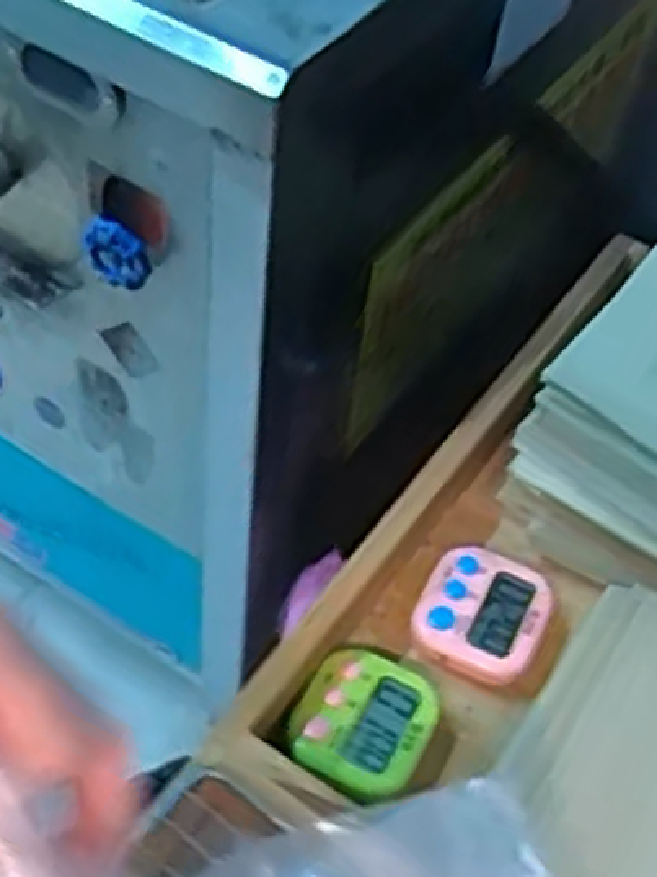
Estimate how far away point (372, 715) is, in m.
0.546
